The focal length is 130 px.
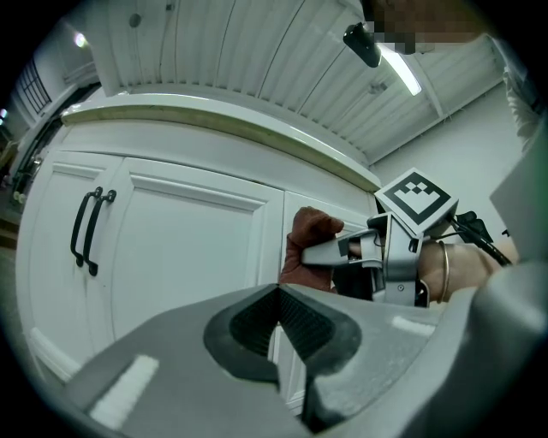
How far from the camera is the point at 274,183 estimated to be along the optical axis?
0.230 meters

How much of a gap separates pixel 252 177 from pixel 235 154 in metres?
0.055

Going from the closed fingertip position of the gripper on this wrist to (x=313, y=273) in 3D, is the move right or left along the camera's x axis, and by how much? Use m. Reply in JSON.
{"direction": "right", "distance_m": 0.044}

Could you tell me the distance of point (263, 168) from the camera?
0.753ft

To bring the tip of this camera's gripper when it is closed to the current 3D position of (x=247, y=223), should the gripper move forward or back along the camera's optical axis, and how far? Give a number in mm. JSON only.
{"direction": "forward", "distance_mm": 84}

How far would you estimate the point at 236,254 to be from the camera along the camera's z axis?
0.576 ft

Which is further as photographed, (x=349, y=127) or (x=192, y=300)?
(x=349, y=127)

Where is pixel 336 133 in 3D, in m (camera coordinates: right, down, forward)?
(1.224, -1.711, 2.151)

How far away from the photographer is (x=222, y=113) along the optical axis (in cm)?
18.3

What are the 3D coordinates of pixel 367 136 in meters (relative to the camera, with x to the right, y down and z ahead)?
(1.891, -1.674, 2.018)

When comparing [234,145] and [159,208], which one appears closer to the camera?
[159,208]

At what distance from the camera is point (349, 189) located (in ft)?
1.065

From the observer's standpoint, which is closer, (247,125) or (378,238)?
(378,238)

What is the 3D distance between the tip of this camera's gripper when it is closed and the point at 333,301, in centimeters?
4.9

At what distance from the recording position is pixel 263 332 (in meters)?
0.080

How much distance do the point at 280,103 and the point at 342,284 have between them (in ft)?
8.573

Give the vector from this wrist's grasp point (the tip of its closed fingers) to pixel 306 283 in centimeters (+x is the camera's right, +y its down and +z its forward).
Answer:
(3.3, 3.2, 4.5)

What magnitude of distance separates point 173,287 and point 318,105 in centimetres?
267.4

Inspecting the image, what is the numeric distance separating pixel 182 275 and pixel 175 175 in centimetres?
14.4

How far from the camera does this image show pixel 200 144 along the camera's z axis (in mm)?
192

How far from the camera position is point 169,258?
0.138m

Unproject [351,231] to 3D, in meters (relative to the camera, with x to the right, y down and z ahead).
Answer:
(0.185, 0.031, 0.282)

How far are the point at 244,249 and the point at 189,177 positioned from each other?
0.138 metres

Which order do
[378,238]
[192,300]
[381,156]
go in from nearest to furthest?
[378,238], [192,300], [381,156]

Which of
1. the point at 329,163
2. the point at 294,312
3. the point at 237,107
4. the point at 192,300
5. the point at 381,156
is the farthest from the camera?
the point at 381,156

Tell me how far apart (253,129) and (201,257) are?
0.237 metres

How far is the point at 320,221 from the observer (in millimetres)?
145
